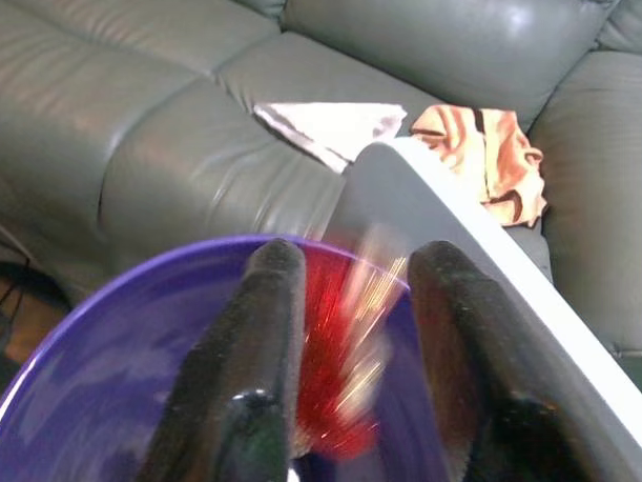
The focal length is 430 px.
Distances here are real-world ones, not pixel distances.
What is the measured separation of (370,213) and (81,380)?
225 mm

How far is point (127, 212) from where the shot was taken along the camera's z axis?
1.667ft

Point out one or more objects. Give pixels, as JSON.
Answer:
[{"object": "red wrapper", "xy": [337, 346]}]

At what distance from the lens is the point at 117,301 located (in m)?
0.247

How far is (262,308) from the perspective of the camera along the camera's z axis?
68 mm

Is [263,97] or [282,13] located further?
[282,13]

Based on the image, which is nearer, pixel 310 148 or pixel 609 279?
pixel 609 279

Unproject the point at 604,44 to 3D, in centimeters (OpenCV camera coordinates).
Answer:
(52.8, -36.5, 78.7)

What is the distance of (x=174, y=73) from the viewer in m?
0.602

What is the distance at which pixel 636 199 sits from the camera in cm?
53.1

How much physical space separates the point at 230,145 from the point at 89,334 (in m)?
0.340

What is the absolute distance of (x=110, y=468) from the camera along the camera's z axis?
11.49 inches

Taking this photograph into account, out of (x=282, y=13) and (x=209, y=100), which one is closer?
(x=209, y=100)

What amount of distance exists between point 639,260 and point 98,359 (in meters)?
0.542

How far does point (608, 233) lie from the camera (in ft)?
1.708

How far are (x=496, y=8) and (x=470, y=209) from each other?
0.637 m

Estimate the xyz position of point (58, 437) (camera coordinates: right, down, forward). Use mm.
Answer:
(-149, 111, 243)

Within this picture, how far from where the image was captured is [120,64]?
56.9 cm
